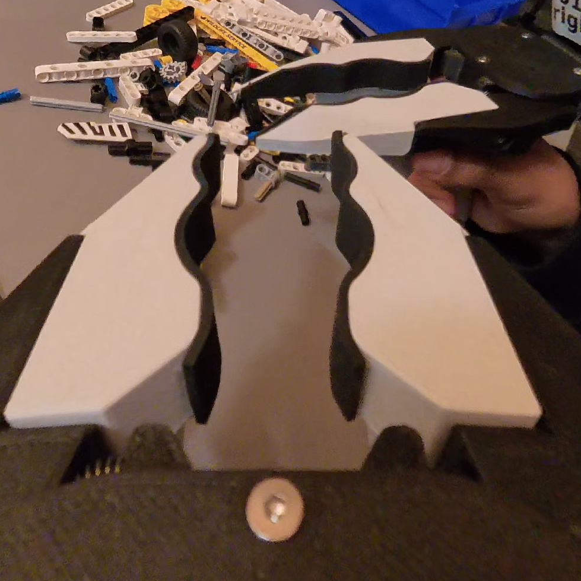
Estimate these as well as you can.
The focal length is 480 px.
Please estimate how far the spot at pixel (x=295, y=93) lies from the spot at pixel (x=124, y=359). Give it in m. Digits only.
0.182
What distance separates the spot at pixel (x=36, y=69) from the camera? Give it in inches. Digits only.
10.4
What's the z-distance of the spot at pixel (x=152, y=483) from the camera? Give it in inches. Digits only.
2.3
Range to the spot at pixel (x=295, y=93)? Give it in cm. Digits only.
21.9
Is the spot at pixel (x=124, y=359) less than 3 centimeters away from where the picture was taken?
no
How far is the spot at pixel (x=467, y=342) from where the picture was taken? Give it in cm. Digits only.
7.7
